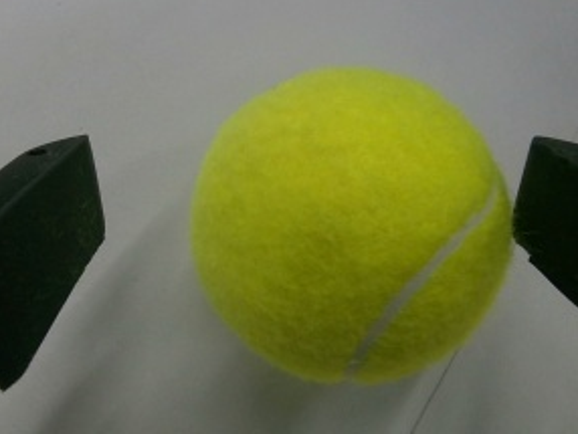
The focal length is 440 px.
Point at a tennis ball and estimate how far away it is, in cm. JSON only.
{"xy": [352, 217], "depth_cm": 6.4}
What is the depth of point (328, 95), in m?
0.073
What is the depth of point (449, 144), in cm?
7.0
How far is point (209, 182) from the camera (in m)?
0.079
